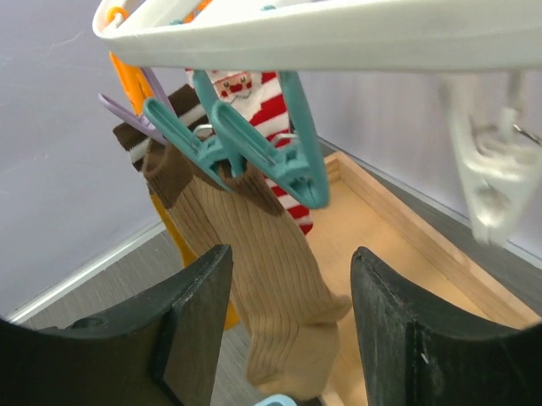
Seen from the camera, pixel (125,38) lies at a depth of 16 centimeters.
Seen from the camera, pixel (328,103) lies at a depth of 69 centimeters.
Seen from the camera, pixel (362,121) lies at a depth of 64 centimeters.
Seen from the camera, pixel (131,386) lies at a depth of 6 centimeters.
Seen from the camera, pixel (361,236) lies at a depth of 56 centimeters.
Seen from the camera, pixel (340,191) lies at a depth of 63 centimeters.
